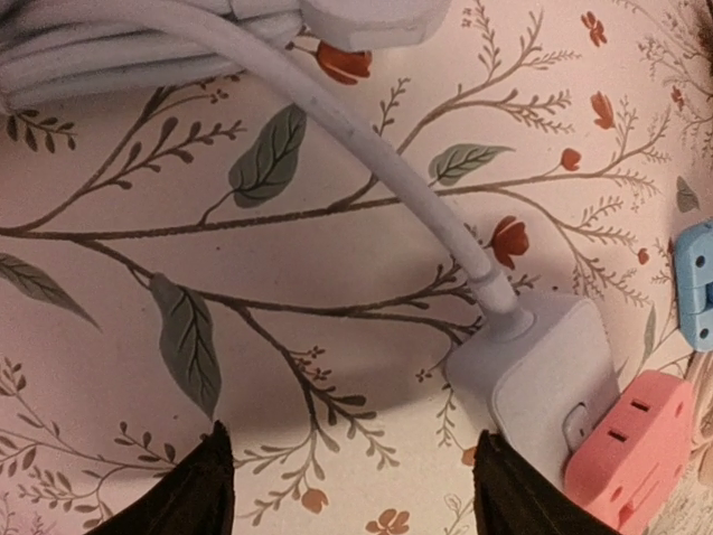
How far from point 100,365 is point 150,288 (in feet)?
0.09

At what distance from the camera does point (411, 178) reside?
0.10m

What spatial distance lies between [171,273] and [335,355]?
0.158 ft

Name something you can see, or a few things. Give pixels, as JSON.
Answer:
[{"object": "cord", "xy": [367, 156]}]

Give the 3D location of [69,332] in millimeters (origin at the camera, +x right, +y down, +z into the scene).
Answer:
(-77, 18, 81)

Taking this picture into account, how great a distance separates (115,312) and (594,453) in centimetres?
13.8

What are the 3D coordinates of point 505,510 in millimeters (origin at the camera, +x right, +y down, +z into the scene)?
(35, 57, 72)

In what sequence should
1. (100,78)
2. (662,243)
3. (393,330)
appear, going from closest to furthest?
(100,78), (393,330), (662,243)

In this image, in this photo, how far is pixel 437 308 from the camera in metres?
0.11

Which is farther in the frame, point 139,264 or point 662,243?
point 662,243

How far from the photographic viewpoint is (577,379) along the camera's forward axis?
0.09 metres

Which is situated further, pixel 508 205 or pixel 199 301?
pixel 508 205

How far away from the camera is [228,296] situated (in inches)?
3.65

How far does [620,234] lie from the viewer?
0.424ft

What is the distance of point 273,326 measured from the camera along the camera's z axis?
96 mm

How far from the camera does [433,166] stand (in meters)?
0.10

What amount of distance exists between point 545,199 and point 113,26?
13.4 centimetres

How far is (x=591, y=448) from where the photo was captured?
0.293 feet
